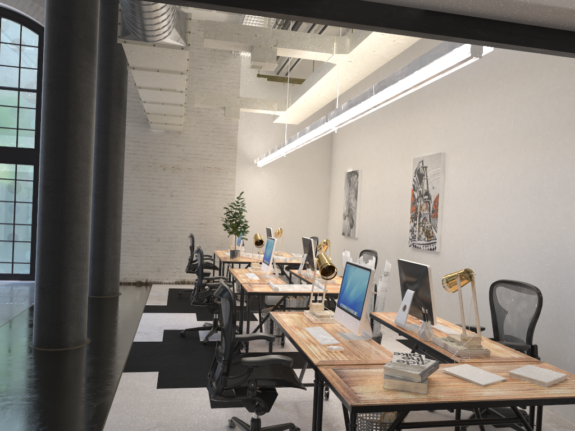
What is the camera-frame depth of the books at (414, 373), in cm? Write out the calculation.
Opposite edges: (383, 372), (439, 367)
Actual span across the line of sight ≈ 27.5 cm
Span in pixels = √((439 − 383)² + (372 − 367)²) = 56 px
Focal length ≈ 500 px
Distance from the camera = focal length × actual span ÷ span in pixels = 500 × 27.5 ÷ 56 = 245.5 cm
